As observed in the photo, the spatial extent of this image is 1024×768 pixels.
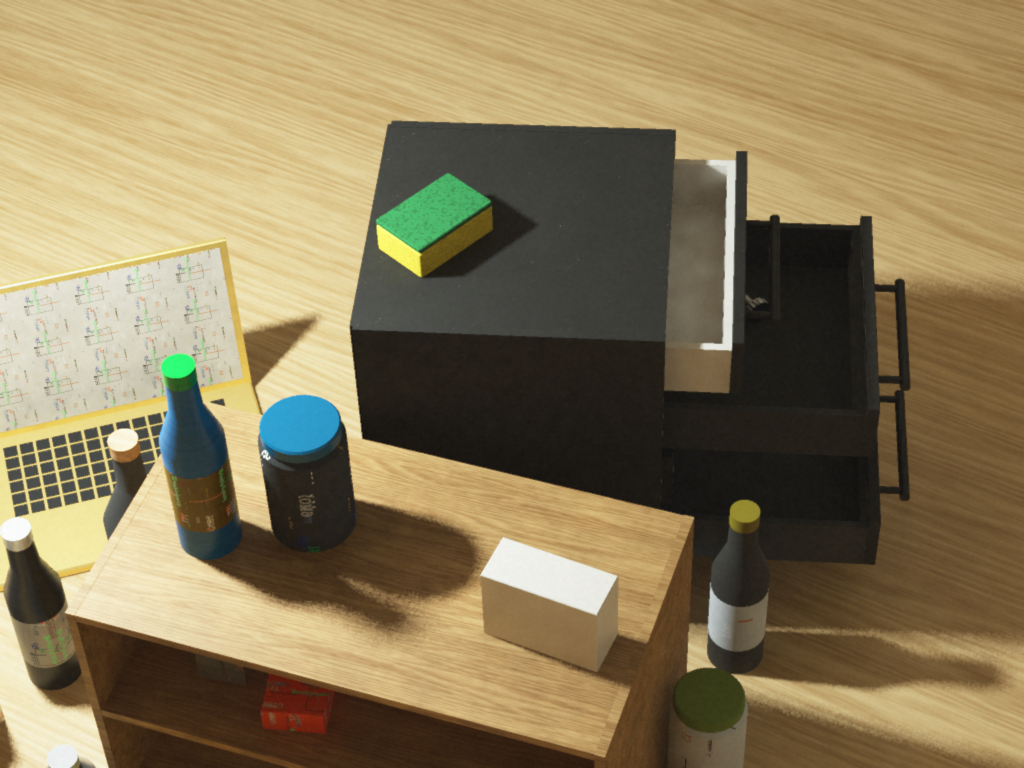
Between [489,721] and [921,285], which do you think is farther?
[921,285]

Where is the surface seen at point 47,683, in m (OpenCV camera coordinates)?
(-0.494, 0.319, 2.363)

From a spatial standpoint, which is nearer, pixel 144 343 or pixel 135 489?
pixel 135 489

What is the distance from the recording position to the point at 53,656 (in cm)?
233.2

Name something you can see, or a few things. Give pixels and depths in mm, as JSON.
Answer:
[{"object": "jar", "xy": [707, 721], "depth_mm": 2148}]

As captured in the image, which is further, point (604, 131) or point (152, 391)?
point (152, 391)

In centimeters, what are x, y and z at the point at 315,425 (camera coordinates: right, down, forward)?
(-17.8, 3.8, 201.6)

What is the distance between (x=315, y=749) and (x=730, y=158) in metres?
1.153

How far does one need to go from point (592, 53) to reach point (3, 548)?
1.125m

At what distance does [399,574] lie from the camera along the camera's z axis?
207.4cm

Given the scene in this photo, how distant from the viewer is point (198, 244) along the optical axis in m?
2.536

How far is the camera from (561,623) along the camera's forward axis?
196.1 centimetres

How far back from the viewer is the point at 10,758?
231.2 centimetres

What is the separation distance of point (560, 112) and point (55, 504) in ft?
3.001

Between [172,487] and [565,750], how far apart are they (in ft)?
1.419

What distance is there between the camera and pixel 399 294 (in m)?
2.158

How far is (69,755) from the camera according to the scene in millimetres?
2164

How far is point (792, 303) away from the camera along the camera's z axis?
7.777ft
